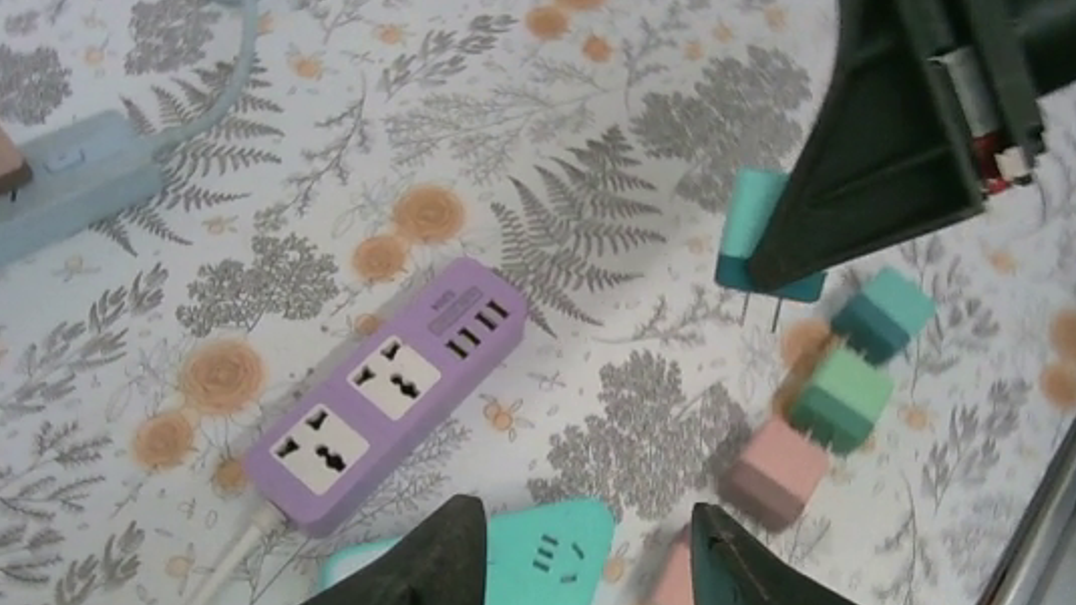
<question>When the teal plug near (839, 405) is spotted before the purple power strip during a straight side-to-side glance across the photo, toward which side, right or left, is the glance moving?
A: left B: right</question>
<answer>A</answer>
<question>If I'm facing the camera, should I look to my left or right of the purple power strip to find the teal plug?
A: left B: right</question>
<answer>A</answer>
